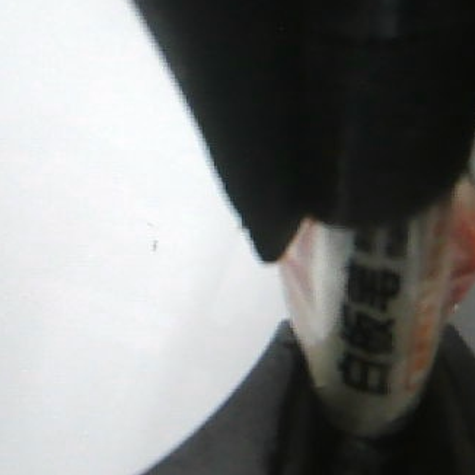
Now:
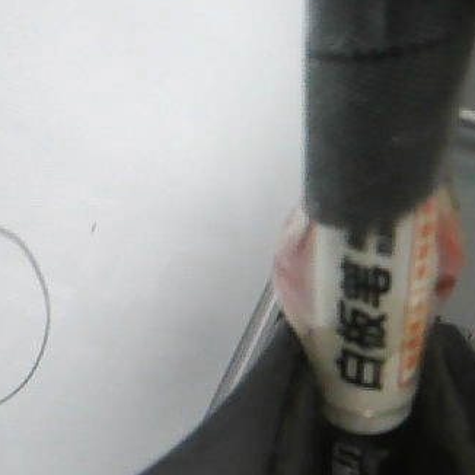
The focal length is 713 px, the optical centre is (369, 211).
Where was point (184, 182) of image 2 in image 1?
hidden
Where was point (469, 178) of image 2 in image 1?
out of view
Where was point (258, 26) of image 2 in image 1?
out of view
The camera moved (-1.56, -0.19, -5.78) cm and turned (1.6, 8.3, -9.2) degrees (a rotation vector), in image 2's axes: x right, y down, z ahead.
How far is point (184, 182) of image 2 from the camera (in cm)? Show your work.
In image 1: hidden, so can't triangulate
Depth ≈ 41.6 cm
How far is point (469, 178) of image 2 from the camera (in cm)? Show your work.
In image 1: out of view, so can't triangulate
Depth ≈ 137.4 cm
